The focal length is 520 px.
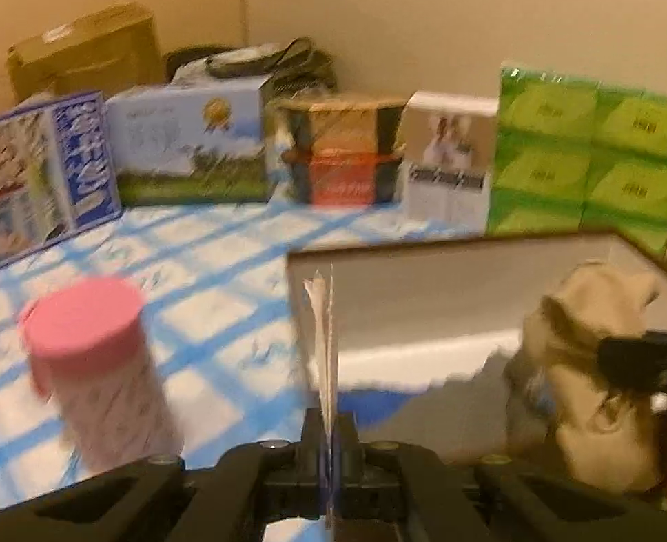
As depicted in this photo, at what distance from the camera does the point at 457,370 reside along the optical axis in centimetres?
46.9

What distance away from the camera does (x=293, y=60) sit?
1.530 meters

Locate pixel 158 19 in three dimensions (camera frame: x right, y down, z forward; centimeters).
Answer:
(-58.6, -85.1, 151.4)

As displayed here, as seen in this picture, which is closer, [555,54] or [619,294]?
[619,294]

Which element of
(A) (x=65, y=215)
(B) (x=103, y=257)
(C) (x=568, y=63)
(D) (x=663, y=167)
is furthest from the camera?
(C) (x=568, y=63)

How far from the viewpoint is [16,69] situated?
113.5 centimetres

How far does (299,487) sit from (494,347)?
0.435m

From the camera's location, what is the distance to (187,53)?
1559 mm

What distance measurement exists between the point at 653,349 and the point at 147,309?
21.20 inches

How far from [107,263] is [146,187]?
214 mm

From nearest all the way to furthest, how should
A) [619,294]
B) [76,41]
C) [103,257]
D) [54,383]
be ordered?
1. [619,294]
2. [54,383]
3. [103,257]
4. [76,41]

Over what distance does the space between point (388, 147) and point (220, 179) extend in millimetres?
285

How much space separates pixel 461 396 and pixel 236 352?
0.222 meters

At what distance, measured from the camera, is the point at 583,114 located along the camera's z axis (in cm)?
59.4

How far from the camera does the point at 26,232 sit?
2.303 feet

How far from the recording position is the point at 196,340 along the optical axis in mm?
517

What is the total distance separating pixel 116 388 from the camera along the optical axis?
314mm

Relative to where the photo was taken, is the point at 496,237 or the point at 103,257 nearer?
the point at 496,237

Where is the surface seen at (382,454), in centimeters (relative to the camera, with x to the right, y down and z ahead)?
(1.0, 3.8, 10.2)

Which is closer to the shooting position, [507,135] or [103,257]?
[507,135]

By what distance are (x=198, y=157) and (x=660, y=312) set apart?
713mm

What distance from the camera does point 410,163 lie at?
2.449 ft

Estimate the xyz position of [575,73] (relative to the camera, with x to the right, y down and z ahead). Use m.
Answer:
(0.577, -0.480, 1.075)
